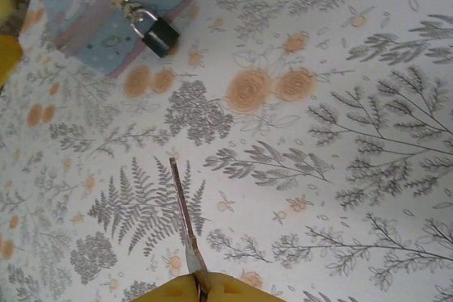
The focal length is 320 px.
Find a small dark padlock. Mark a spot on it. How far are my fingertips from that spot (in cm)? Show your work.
Where the fingertips would meet: pixel (200, 292), depth ≈ 9.3 cm
Small dark padlock: pixel (161, 37), depth ≈ 33.0 cm
Ahead = object depth - fingertip depth = 33.0 - 9.3 = 23.7 cm
Right of the fingertips ≈ -3.9 cm
Down from the fingertips ≈ -17.8 cm
Total distance = sqrt(ahead^2 + right^2 + down^2) = sqrt(23.7^2 + (-3.9)^2 + (-17.8)^2) = 29.9 cm
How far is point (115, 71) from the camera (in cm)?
38.2
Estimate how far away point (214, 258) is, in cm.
26.2
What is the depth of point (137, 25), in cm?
32.9
